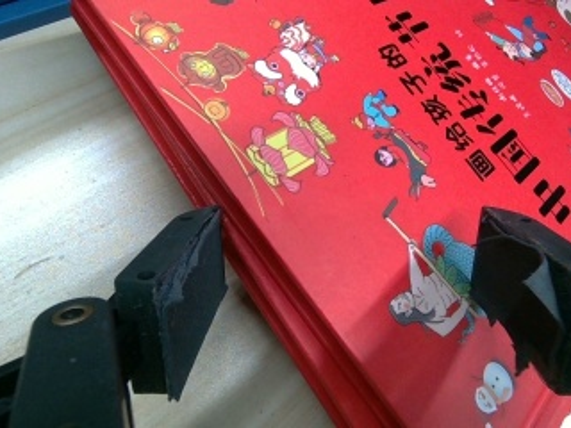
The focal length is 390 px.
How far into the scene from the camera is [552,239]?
0.074 m

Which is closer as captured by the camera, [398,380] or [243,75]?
[398,380]

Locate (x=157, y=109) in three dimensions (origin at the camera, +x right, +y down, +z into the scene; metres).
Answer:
(-0.030, -0.025, 0.095)

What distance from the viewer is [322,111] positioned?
0.108 meters

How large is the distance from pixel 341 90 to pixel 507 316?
0.244ft

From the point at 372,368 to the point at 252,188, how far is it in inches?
1.73

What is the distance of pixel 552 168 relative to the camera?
0.130 meters

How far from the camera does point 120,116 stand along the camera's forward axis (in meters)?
0.134

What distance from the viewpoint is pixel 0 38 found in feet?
0.437

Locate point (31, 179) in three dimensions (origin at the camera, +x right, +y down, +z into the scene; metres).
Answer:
(-0.074, -0.010, 0.119)

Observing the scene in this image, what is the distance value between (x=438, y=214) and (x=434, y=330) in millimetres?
29

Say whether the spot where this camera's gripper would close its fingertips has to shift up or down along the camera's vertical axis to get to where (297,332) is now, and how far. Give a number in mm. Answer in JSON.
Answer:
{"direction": "down", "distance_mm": 17}

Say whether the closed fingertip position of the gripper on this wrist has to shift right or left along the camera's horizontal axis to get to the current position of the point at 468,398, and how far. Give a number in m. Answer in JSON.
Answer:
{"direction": "right", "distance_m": 0.019}

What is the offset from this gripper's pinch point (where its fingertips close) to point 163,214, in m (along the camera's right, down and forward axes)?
(-0.057, -0.007, 0.012)

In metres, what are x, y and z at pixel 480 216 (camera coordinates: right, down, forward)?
(0.048, 0.001, 0.091)

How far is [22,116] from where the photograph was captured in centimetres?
12.6

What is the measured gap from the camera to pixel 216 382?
0.360 ft

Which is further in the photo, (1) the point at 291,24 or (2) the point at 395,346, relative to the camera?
(1) the point at 291,24

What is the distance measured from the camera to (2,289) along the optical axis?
0.106 metres

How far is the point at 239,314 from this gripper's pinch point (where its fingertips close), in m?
0.040

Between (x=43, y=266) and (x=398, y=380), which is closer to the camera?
(x=398, y=380)

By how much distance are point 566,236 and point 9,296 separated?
0.155 m

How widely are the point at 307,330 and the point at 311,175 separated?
0.113ft

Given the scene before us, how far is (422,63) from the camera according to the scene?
117 millimetres

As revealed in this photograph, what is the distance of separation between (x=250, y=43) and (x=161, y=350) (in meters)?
0.084
